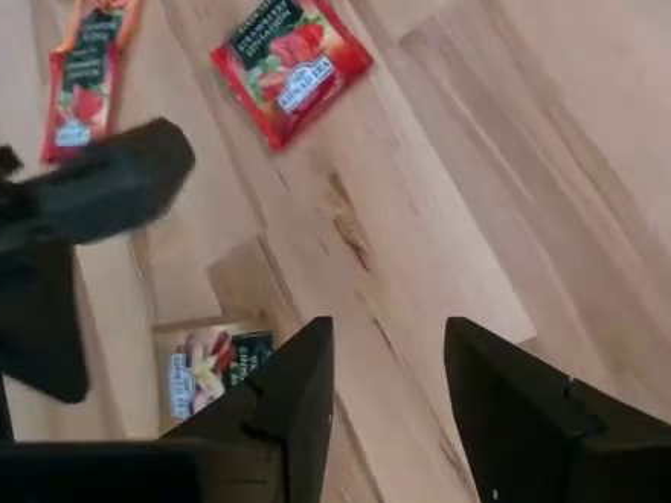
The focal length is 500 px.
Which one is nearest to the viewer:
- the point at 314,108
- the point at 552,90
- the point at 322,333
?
the point at 322,333

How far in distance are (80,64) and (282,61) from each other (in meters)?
0.16

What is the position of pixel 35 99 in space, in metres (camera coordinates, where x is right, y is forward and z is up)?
(-0.211, 0.352, 0.107)

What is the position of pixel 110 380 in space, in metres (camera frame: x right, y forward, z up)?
(-0.128, 0.285, -0.073)

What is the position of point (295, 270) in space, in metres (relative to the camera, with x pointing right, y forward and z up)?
(-0.019, 0.237, -0.009)

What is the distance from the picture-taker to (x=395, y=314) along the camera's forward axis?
21.1 centimetres

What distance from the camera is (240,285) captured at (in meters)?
0.25

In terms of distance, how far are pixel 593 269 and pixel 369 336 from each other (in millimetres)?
93

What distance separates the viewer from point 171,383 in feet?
0.85

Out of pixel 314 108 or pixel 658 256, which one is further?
pixel 314 108

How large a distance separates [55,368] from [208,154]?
129mm

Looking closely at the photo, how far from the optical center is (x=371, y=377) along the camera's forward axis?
21.3 centimetres

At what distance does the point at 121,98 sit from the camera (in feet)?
1.02

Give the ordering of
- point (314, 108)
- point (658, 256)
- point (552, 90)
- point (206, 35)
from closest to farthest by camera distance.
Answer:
point (658, 256) < point (552, 90) < point (314, 108) < point (206, 35)

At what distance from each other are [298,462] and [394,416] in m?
0.15

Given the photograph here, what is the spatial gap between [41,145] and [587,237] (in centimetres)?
34.3

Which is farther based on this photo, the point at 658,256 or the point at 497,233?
the point at 497,233

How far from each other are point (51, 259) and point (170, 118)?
4.95 inches

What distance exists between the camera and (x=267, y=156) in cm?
25.3

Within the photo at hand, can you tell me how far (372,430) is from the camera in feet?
0.69

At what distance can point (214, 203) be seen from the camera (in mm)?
265

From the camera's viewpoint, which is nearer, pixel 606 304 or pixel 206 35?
pixel 606 304

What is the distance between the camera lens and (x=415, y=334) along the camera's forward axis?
0.21 meters
